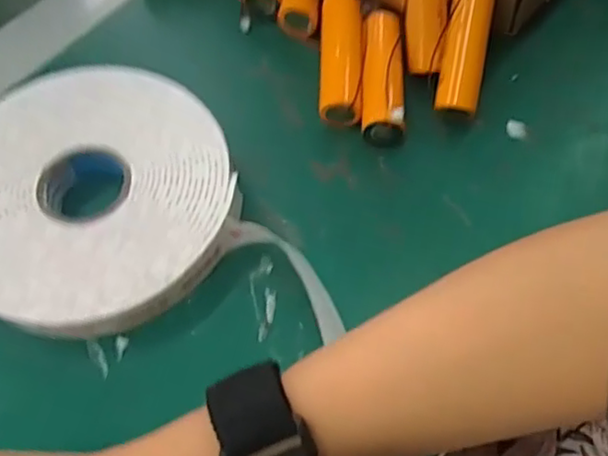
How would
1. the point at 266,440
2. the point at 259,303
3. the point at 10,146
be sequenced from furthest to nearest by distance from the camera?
1. the point at 10,146
2. the point at 259,303
3. the point at 266,440

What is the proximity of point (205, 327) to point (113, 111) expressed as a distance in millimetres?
120

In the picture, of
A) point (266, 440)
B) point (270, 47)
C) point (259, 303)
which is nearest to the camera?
point (266, 440)

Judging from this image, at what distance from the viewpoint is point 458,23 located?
1.077 feet

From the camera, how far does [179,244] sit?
29.9 centimetres

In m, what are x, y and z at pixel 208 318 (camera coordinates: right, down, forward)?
(-0.044, 0.042, 0.300)

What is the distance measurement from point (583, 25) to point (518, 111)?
0.077 metres

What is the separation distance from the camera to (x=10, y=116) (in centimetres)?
34.0

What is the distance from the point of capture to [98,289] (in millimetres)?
292

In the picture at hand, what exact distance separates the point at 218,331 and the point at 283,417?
0.124 m

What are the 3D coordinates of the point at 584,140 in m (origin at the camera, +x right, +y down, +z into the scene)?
(0.149, -0.047, 0.325)

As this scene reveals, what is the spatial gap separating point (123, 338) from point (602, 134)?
262mm

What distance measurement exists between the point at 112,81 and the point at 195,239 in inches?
4.10

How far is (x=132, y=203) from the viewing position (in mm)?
311

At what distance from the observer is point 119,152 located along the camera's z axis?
1.061 feet

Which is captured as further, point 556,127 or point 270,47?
point 270,47

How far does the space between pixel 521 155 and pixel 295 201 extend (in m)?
0.120

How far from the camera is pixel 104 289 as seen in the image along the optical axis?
0.956 ft

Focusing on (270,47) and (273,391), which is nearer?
(273,391)

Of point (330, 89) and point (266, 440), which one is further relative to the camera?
point (330, 89)

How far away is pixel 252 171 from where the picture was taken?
33.2 cm

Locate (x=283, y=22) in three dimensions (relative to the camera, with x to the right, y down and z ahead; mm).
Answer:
(-10, -113, 370)

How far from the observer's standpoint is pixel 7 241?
30.9 cm
